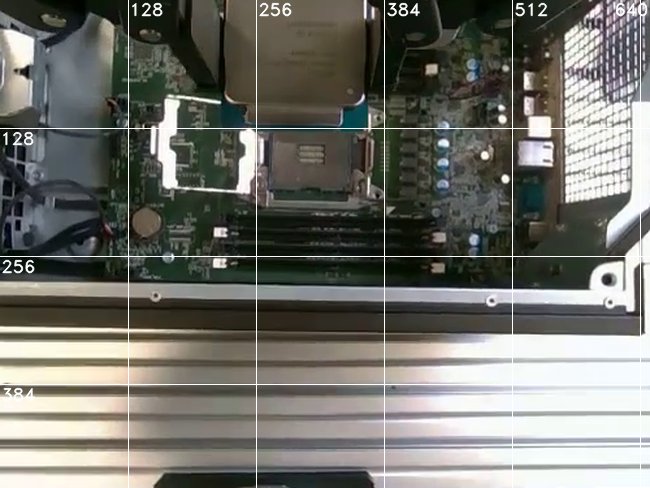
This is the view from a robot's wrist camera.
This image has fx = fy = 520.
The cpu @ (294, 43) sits 15.5 cm from the camera.
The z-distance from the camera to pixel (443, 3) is 10.6 cm.
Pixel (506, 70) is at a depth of 35.2 cm.
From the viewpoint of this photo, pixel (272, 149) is 36.1 cm away.
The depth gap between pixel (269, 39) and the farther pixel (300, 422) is 23.0 cm.
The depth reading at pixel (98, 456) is 38.3 cm.
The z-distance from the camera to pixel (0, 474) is 38.2 cm.
